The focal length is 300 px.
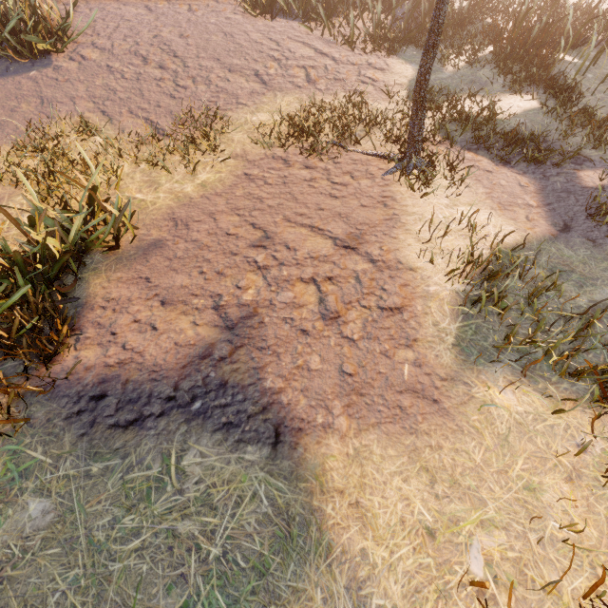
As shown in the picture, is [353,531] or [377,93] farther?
[377,93]

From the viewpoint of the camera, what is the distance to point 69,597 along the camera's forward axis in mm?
2100

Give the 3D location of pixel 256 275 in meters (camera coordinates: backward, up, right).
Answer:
(-4.08, 0.38, -0.64)

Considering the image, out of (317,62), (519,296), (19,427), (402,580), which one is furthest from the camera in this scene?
(317,62)

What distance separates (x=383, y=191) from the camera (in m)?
5.39

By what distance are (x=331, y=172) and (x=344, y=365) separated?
13.4 ft

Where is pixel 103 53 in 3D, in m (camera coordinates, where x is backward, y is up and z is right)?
(-7.50, 6.18, -4.96)

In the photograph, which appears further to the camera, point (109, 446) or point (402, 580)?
point (109, 446)

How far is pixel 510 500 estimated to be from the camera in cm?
243

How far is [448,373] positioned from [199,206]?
450 centimetres

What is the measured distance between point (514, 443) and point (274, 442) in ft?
7.03

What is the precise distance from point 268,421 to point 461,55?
34.8ft

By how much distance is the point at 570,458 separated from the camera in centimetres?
262

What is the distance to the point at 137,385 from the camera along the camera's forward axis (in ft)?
10.2

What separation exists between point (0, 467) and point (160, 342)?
161 cm

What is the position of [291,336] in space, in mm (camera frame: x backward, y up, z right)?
(-3453, -372, -146)

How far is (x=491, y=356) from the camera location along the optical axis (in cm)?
326

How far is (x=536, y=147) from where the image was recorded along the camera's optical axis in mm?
6125

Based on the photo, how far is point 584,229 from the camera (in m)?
4.63

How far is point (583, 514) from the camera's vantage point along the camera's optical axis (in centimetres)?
237

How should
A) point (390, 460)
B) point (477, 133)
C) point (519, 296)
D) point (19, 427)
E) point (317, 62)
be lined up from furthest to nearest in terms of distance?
point (317, 62), point (477, 133), point (519, 296), point (19, 427), point (390, 460)

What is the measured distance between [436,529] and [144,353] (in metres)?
3.16

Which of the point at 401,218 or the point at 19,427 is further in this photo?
the point at 401,218
